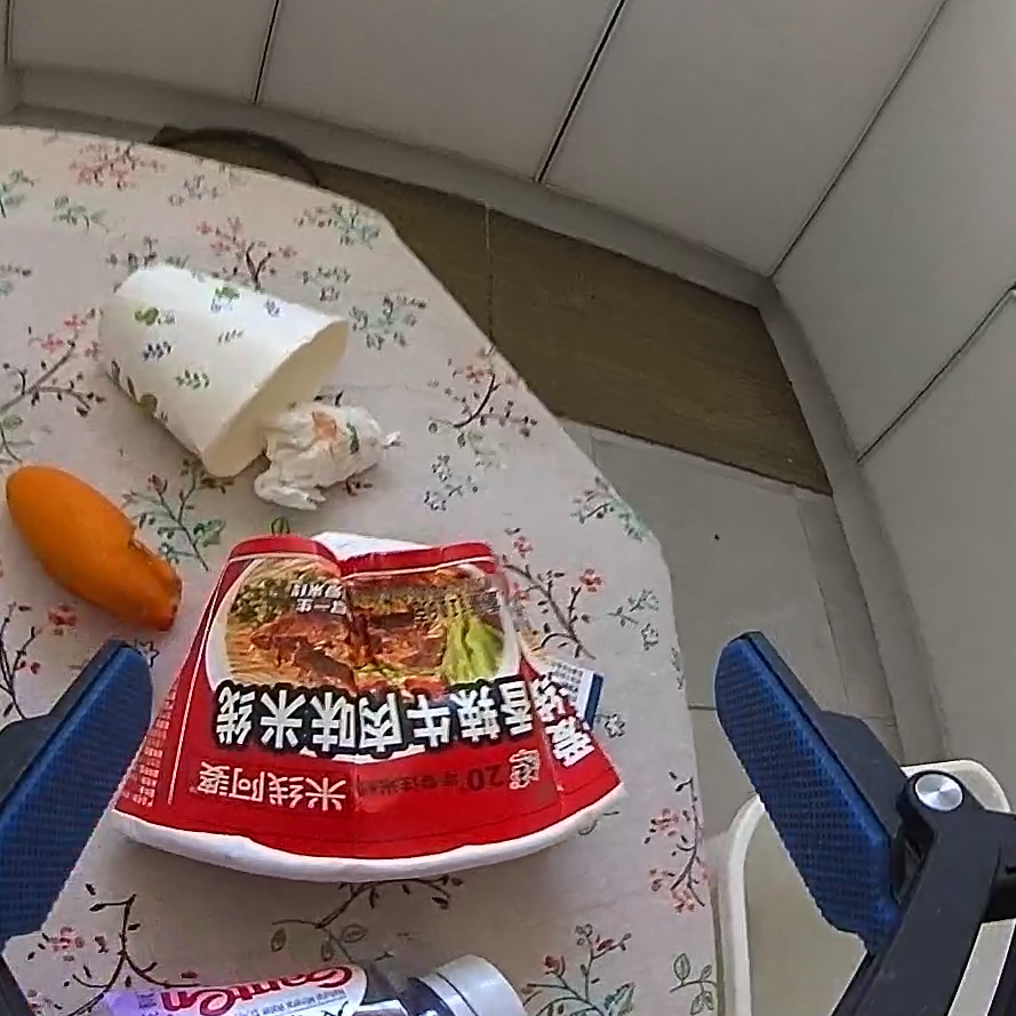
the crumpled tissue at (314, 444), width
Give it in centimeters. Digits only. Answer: 3.3
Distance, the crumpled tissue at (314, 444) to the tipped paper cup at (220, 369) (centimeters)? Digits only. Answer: 4.3
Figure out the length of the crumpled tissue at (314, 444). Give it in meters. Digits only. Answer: 0.053
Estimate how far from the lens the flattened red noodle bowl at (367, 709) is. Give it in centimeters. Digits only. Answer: 16.0
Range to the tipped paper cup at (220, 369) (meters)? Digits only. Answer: 0.239
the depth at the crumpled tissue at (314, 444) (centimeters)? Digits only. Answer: 25.0
